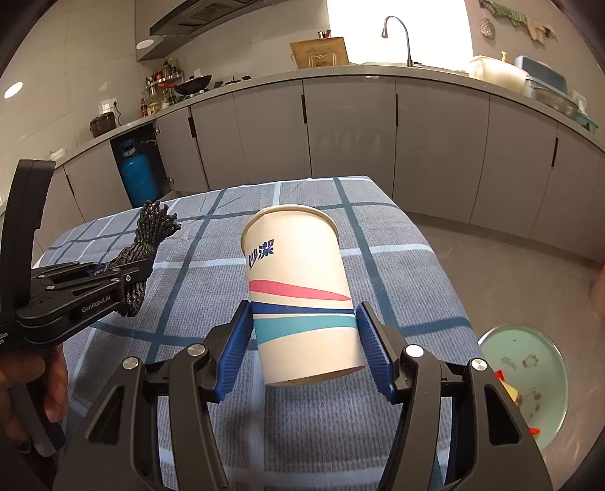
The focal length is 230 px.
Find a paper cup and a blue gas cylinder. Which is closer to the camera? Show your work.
Paper cup: pixel (305, 326), depth ≈ 9.4 cm
Blue gas cylinder: pixel (135, 167), depth ≈ 139.4 cm
Depths: 9.4 < 139.4
Closer to the camera: paper cup
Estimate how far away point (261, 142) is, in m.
1.18
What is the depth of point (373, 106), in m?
0.84
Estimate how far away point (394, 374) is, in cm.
6.5
